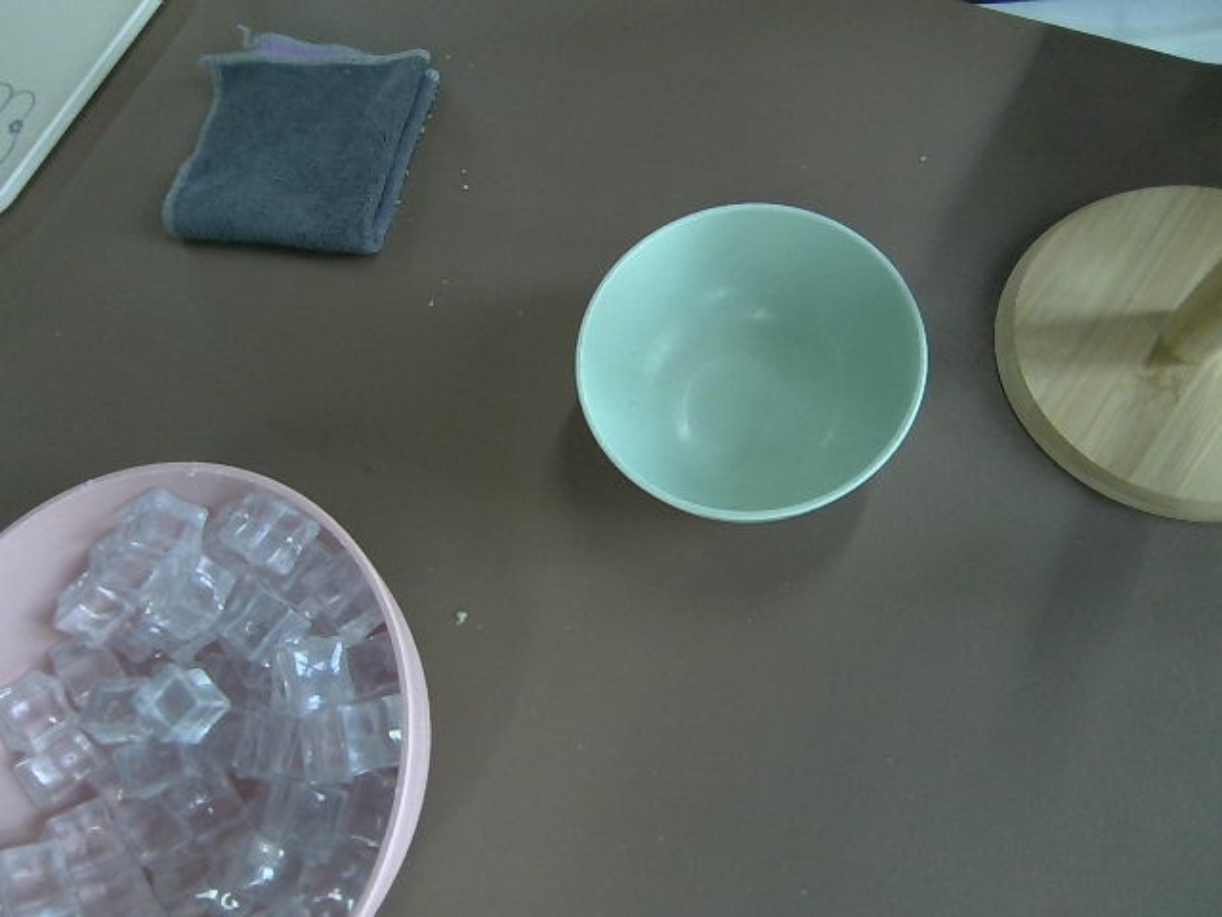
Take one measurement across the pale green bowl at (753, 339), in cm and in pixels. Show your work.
True span ≈ 13.4 cm
Edges: (577, 362), (927, 362)
Span in the image = 927 − 577 = 350 px
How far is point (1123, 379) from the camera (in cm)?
36.2
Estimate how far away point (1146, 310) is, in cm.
36.9
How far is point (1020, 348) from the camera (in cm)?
37.3
